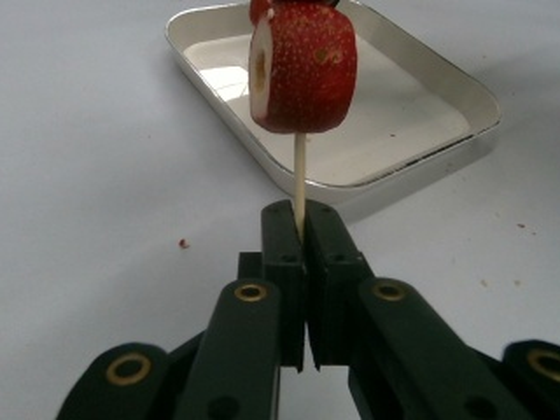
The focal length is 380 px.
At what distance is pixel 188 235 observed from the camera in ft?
0.474

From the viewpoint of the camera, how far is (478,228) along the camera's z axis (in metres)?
0.179

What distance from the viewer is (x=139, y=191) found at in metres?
0.153

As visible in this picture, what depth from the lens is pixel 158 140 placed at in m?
0.173

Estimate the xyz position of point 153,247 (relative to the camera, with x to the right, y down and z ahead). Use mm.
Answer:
(-47, 14, 138)

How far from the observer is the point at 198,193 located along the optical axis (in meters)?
0.158

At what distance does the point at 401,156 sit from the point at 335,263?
13.6 cm

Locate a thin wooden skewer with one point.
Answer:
[300,172]

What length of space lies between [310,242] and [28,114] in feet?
0.509

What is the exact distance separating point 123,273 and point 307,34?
98mm

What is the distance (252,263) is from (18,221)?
0.102m

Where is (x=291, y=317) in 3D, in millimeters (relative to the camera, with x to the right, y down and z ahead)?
(2, 22, 77)

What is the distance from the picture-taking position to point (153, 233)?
0.142 m

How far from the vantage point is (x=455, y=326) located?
0.144 meters

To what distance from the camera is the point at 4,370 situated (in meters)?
0.104

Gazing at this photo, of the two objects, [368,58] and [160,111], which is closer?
[160,111]

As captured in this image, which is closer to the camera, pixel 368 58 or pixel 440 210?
pixel 440 210

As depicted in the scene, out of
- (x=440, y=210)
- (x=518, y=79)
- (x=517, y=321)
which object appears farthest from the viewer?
(x=518, y=79)
